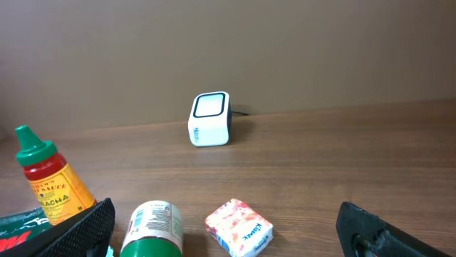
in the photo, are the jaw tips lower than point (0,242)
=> no
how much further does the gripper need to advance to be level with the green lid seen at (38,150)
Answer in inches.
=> 6.6 inches
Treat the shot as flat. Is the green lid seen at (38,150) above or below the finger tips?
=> above
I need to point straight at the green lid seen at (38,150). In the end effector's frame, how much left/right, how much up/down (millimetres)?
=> 228 millimetres left and 69 millimetres down
